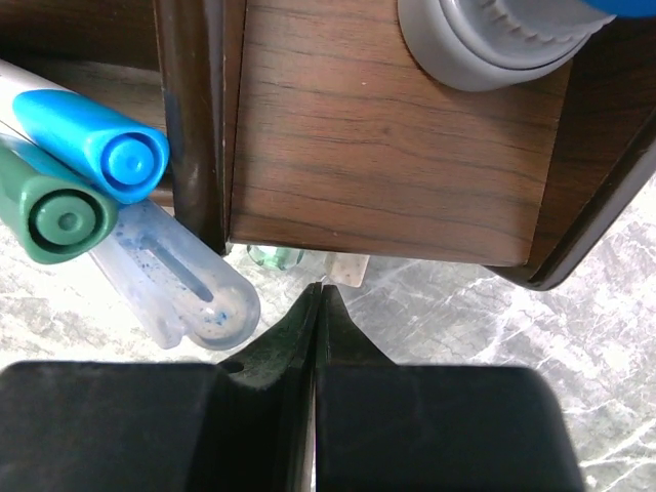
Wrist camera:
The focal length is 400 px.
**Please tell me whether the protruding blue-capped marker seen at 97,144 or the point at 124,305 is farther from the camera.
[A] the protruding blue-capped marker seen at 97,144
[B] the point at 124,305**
B

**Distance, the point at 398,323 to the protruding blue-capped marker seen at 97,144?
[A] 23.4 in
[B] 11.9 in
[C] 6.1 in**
C

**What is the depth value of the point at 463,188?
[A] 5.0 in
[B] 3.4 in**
B

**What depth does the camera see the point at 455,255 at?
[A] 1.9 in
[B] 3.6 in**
B

